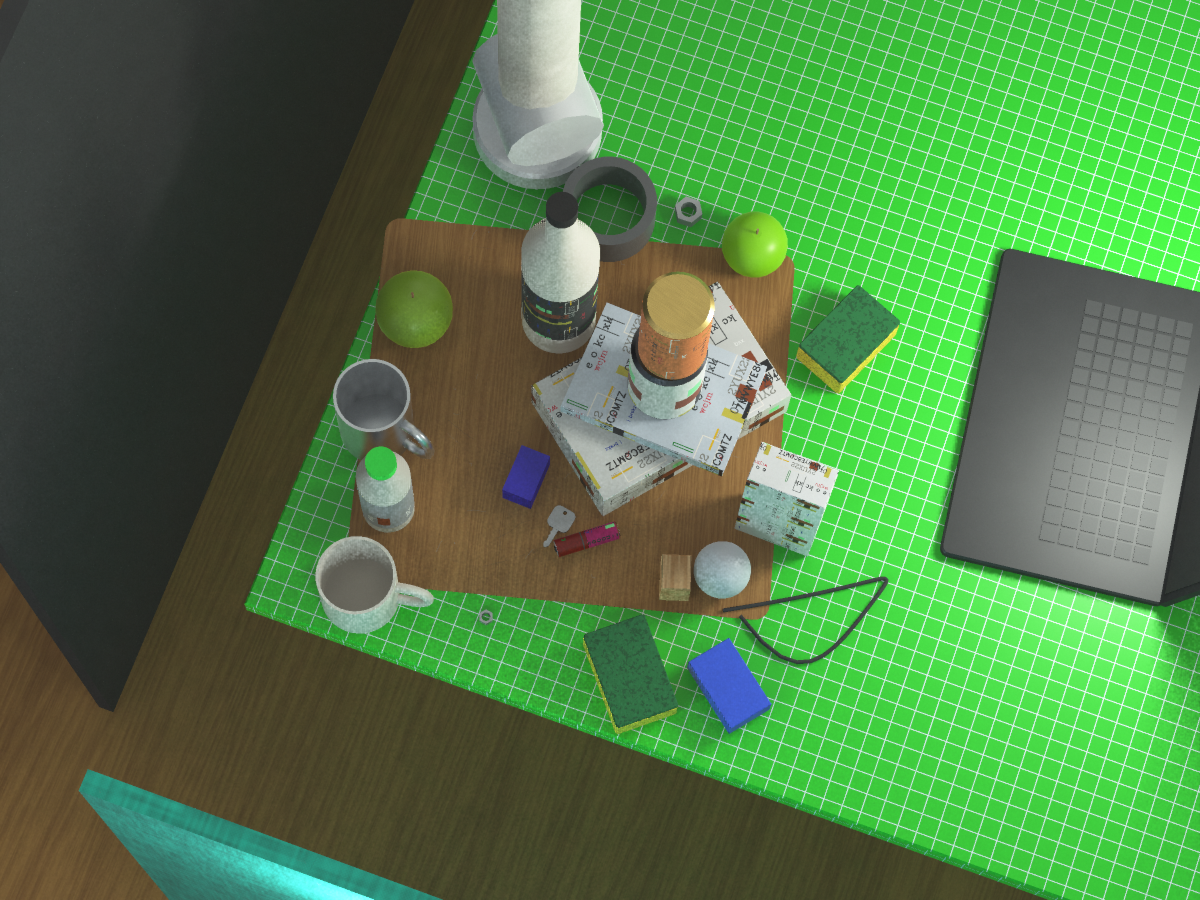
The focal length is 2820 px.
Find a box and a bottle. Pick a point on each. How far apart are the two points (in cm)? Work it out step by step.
Box: pixel (785, 498), depth ≈ 267.7 cm
Bottle: pixel (559, 278), depth ≈ 269.4 cm
Difference across the image ≈ 30.0 cm
Depth difference = 269.4 - 267.7 = 1.7 cm
Total distance = sqrt(difference across the image^2 + depth difference^2) = sqrt(30.0^2 + 1.7^2) = 30.0 cm
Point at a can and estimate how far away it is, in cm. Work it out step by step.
Location: (675, 325)
Opposite edges: (640, 321), (710, 330)
Size in pixels = sqrt((710 - 640)^2 + (330 - 321)^2) = 71 px
Actual size ≈ 6.5 cm
Distance from the camera = focal length * actual size / size in pixels = 2820 * 6.5 / 71 = 258.2 cm
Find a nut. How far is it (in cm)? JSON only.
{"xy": [686, 219], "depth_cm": 291.6}
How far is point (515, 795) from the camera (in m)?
3.666
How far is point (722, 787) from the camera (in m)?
3.675
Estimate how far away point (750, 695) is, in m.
2.754
